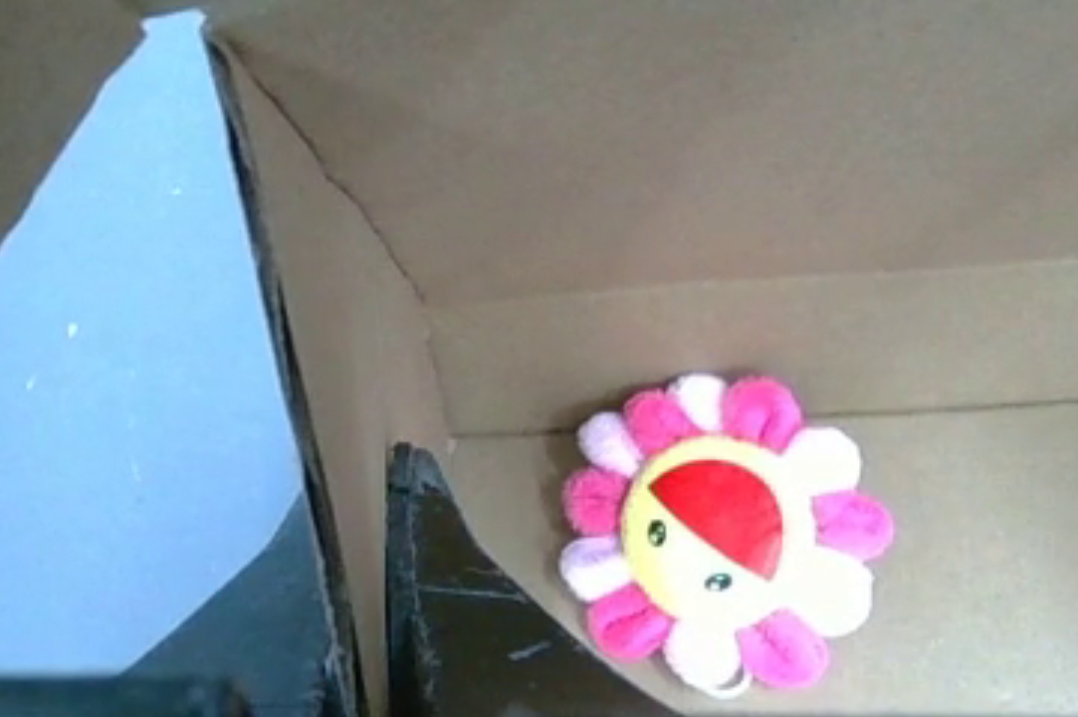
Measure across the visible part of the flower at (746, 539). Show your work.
True size ≈ 6.5 cm
Opposite edges: (567, 482), (869, 578)
Size in pixels = sqrt((869 - 567)^2 + (578 - 482)^2) = 317 px
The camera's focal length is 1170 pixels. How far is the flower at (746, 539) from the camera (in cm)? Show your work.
Distance = focal length * true size / size in pixels = 1170 * 6.5 / 317 = 24.0 cm
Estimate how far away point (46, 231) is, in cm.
33.2
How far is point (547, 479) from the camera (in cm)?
26.4
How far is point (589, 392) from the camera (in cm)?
26.3
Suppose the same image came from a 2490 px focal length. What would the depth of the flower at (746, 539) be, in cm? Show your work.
Distance = focal length * true size / size in pixels = 2490 * 6.5 / 317 = 51.1 cm
